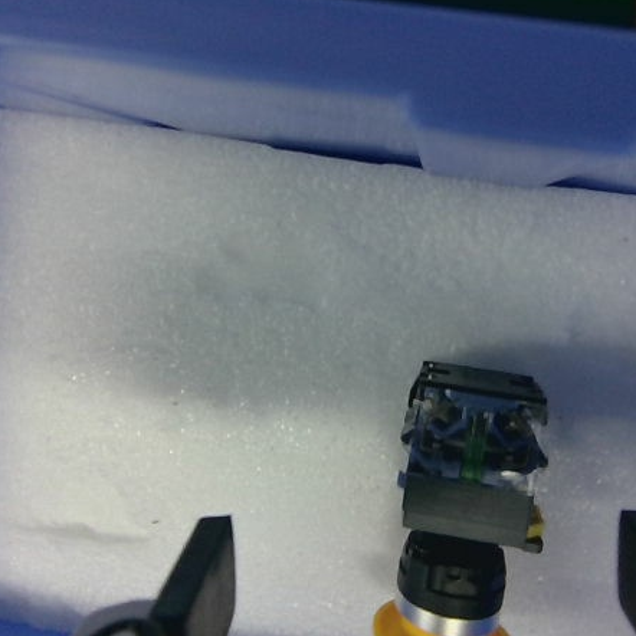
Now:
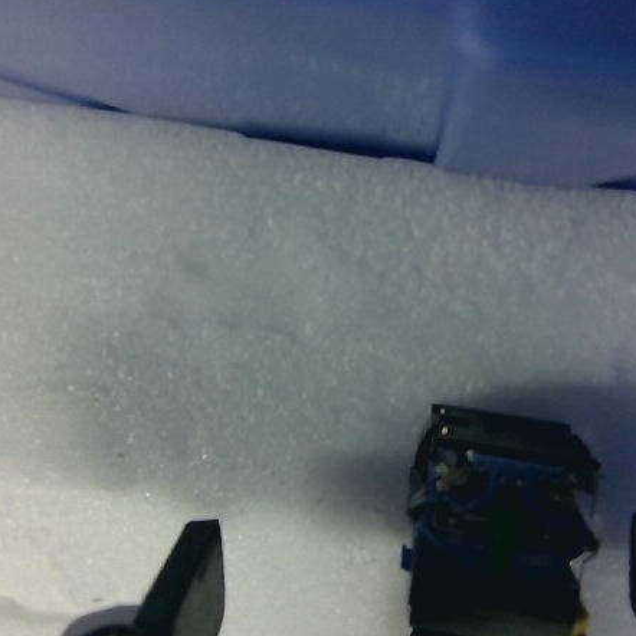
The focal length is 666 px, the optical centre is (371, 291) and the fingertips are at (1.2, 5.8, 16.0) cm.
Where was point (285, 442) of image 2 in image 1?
[306, 392]
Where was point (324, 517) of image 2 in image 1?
[337, 452]
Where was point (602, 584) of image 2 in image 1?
[551, 493]
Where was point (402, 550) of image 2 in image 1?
[398, 474]
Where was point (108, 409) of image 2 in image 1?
[165, 366]
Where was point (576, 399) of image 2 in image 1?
[538, 356]
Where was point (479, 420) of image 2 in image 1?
[459, 371]
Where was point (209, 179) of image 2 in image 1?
[244, 182]
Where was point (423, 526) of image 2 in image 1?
[413, 449]
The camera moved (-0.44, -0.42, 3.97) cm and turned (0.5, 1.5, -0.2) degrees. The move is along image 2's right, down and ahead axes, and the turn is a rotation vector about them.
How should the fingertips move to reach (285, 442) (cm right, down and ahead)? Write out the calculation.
Match in image 1: (306, 392)
Lens distortion: small
Corrected for the turn = (306, 392) rotated by (-0.5, -1.5, 0.2) degrees = (288, 398)
Parallax in y = 398 − 442 = -44 px
Pixels from centre = 398 − 291 = 107 px
Depth = (focal length × move down − pixels from centre × move ahead) ÷ parallax = (666 × (-0.42) − 107 × 3.97) ÷ (-44) = (-279.72 − 424.79) ÷ (-44) = -704.51 ÷ (-44) = 16.0 cm
Right of the camera = (x − centre x) × depth ÷ focal length = (285 − 371) × 16.0 ÷ 666 = -2.1 cm
Down from the camera = (y − centre y) × depth ÷ focal length = (442 − 291) × 16.0 ÷ 666 = 3.6 cm
Offset = (right, down, depth) − fingertips = (-2.1, 3.6, 16.0) − (1.2, 5.8, 16.0) = (-3.3, -2.2, 0.0) cm
If I closed now, would that point be between the fingertips? no
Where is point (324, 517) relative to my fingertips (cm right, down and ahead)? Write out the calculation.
Match in image 1: (337, 452)
Lens distortion: small
Corrected for the turn = (337, 452) rotated by (-0.5, -1.5, 0.2) degrees = (319, 458)
Parallax in y = 458 − 517 = -59 px
Pixels from centre = 458 − 291 = 167 px
Depth = (focal length × move down − pixels from centre × move ahead) ÷ parallax = (666 × (-0.42) − 167 × 3.97) ÷ (-59) = (-279.72 − 662.99) ÷ (-59) = -942.71 ÷ (-59) = 16.0 cm
Right of the camera = (x − centre x) × depth ÷ focal length = (324 − 371) × 16.0 ÷ 666 = -1.1 cm
Down from the camera = (y − centre y) × depth ÷ focal length = (517 − 291) × 16.0 ÷ 666 = 5.4 cm
Offset = (right, down, depth) − fingertips = (-1.1, 5.4, 16.0) − (1.2, 5.8, 16.0) = (-2.3, -0.4, 0.0) cm
If I closed now, would that point be between the fingertips? maybe
